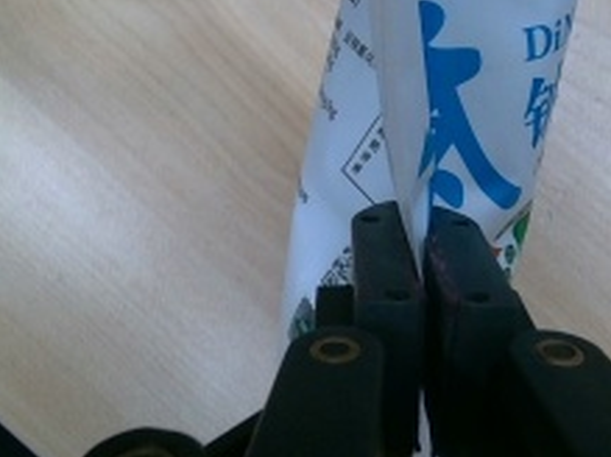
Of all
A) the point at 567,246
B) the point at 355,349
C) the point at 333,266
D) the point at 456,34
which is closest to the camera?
the point at 355,349

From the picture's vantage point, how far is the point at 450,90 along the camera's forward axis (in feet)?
0.335

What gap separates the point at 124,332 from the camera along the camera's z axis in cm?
21.6

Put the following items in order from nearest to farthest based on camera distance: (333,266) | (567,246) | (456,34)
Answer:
(456,34) → (333,266) → (567,246)

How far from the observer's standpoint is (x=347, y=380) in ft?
0.222

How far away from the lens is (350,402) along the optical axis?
0.064 m

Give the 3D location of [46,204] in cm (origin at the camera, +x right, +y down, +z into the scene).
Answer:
(-8.9, -0.8, 21.9)

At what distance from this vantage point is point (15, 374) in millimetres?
219

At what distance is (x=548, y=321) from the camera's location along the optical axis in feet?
0.661

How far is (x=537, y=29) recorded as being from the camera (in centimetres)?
9.7

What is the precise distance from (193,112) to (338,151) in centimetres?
10.3

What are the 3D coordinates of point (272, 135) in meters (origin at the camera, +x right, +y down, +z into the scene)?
(-0.011, -0.032, 0.211)

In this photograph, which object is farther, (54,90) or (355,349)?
(54,90)

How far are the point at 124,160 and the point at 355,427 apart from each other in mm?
175

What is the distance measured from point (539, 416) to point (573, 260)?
6.07 inches

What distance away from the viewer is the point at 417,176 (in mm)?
97

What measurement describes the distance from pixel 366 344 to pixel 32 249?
178 mm

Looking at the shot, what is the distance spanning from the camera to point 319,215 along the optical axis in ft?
0.440

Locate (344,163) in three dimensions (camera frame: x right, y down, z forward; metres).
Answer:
(0.008, -0.013, 0.124)

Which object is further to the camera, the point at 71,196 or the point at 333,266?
the point at 71,196

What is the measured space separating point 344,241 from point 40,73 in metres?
0.145

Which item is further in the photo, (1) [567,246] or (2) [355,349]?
(1) [567,246]
